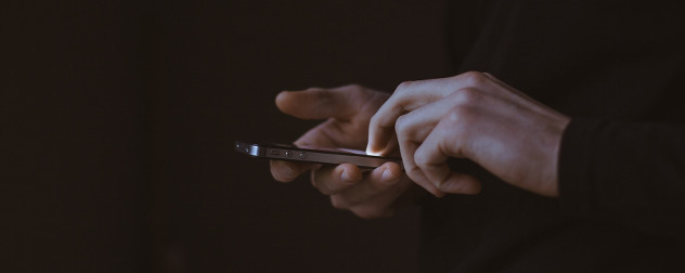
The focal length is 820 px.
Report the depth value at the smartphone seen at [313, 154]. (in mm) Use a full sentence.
The picture puts the smartphone seen at [313, 154] at a depth of 568 mm.
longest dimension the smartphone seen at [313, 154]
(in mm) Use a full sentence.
The maximum extent of the smartphone seen at [313, 154] is roughly 115 mm.
